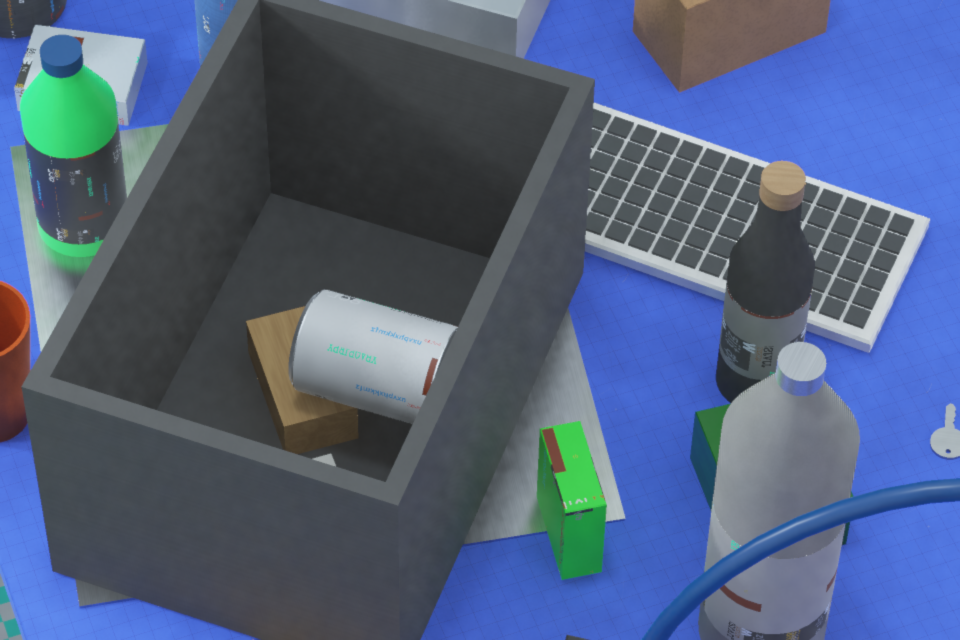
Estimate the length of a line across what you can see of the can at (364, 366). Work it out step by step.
Physical size ≈ 7.2 cm
Edges: (354, 406), (382, 306)
Apparent size = √((382 - 354)² + (406 - 306)²) = 104 px
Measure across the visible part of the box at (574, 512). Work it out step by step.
Physical size ≈ 11.0 cm
Edges: (549, 427), (593, 573)
Apparent size = √((593 - 549)² + (573 - 427)²) = 152 px
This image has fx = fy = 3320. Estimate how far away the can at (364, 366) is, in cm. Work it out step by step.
Distance from the camera = focal length · physical size / apparent size = 3320 · 7.2 / 104 = 229.8 cm
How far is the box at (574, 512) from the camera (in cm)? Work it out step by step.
Distance from the camera = focal length · physical size / apparent size = 3320 · 11.0 / 152 = 240.3 cm
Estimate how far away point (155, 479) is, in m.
2.17
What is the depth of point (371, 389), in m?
2.30
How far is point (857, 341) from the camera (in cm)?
243.0
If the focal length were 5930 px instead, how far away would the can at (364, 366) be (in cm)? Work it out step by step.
Distance from the camera = focal length · physical size / apparent size = 5930 · 7.2 / 104 = 410.5 cm
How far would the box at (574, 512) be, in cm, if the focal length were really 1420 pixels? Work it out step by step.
Distance from the camera = focal length · physical size / apparent size = 1420 · 11.0 / 152 = 102.8 cm
